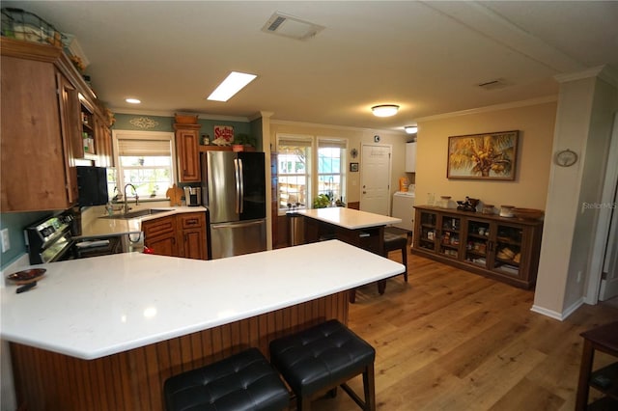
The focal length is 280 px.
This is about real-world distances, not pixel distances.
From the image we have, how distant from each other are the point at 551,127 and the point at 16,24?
4.95 metres

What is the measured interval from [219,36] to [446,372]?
113 inches

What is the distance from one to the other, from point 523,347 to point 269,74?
327 centimetres

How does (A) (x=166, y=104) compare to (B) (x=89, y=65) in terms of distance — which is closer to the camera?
(B) (x=89, y=65)

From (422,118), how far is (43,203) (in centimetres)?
499

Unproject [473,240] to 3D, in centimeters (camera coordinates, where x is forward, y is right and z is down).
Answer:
(411, 240, 51)

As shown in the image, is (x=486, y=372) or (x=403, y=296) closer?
(x=486, y=372)

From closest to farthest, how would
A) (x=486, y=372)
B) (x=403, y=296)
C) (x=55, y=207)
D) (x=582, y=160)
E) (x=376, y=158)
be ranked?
(x=55, y=207) → (x=486, y=372) → (x=582, y=160) → (x=403, y=296) → (x=376, y=158)

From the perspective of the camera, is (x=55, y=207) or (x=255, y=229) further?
(x=255, y=229)

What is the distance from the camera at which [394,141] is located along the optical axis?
6.73 metres

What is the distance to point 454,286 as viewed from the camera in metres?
3.56

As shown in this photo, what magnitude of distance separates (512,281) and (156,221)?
15.2 ft

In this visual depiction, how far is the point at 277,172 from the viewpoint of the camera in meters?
5.31

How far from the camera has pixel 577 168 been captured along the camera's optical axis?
2553 mm

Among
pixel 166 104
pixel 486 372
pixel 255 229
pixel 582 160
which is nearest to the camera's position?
pixel 486 372

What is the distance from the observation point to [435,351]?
7.60 feet

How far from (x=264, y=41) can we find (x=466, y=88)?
2332 mm

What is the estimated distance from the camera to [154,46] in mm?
2020

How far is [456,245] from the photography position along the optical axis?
424 cm

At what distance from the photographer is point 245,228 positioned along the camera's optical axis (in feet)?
14.9

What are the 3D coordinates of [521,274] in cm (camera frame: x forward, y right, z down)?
(350, 265, 86)

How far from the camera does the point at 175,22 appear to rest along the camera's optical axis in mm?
1694

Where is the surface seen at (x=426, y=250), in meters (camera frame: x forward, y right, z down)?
(4.67, 1.95, 0.75)
